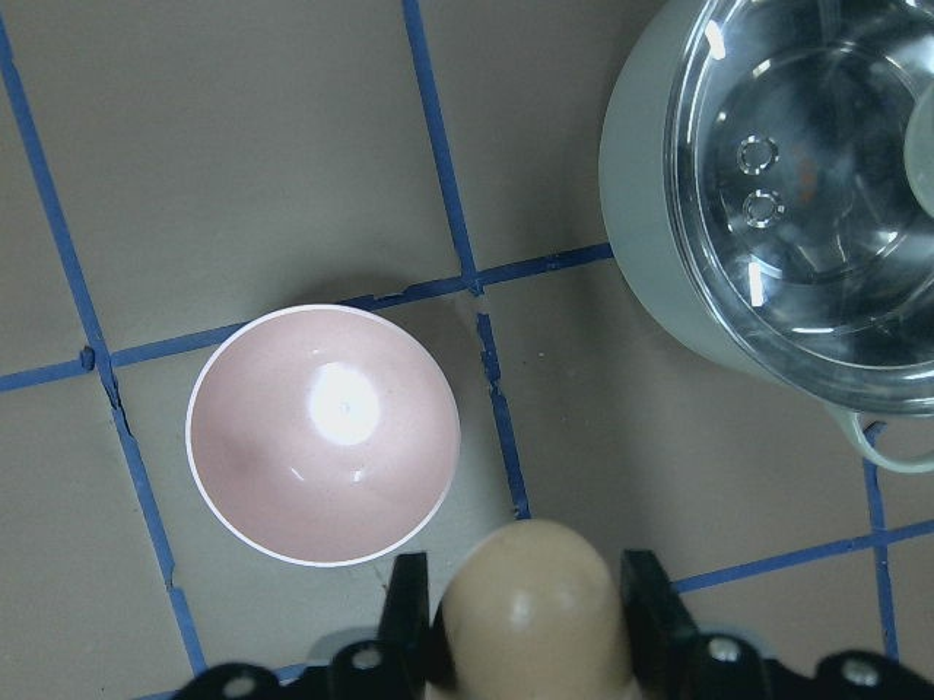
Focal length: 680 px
| deeper of the pink bowl and the tan egg | pink bowl |
| width of the pink bowl (centimetres) | 14.8 |
